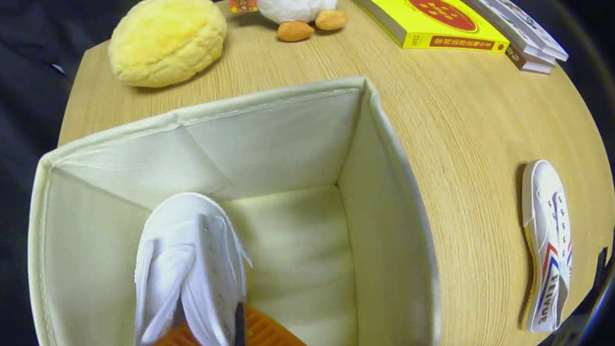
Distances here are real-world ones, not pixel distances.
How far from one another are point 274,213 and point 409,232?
162 millimetres

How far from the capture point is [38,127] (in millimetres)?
473

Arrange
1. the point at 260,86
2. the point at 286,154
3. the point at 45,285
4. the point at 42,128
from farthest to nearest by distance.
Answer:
the point at 42,128
the point at 260,86
the point at 286,154
the point at 45,285

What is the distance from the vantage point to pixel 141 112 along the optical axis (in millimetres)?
323

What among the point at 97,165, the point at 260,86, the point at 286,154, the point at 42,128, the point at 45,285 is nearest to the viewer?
the point at 45,285

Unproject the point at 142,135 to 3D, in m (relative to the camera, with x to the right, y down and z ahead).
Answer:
(-0.086, -0.025, 0.127)

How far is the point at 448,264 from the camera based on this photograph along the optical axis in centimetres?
25.5

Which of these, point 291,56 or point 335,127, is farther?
point 291,56

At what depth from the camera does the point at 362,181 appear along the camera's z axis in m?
0.186

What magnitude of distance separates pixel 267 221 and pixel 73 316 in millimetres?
191

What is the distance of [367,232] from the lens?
0.192 metres

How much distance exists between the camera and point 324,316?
0.751 ft

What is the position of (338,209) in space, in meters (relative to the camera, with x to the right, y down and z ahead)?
(0.030, 0.039, 0.260)

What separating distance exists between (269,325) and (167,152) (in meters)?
0.125

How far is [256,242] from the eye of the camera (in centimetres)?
25.1

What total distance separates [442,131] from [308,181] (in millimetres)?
195

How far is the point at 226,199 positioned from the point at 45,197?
16.4 centimetres

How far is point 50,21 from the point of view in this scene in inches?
14.92

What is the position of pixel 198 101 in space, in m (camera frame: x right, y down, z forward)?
(-0.133, -0.108, 0.324)

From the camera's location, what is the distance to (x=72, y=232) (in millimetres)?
127

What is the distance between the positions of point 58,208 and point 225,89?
0.860 feet

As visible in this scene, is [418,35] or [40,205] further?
[418,35]

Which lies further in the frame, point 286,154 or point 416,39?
point 416,39
